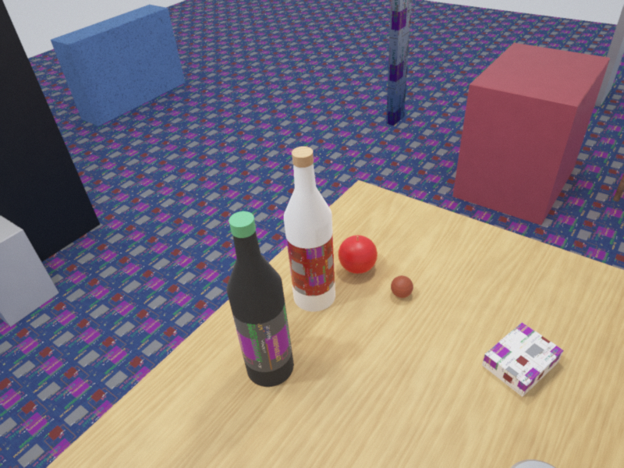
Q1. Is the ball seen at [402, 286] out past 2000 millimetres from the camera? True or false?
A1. False

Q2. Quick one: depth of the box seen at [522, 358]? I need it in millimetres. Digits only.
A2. 741

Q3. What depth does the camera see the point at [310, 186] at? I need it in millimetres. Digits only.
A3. 731

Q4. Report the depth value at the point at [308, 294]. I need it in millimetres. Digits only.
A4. 847

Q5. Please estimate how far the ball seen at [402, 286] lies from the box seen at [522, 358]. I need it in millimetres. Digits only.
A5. 219

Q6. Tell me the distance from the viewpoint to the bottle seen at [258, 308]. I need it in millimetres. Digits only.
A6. 648

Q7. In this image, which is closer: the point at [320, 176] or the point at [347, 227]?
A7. point at [347, 227]

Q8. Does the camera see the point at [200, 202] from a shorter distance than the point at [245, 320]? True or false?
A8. False

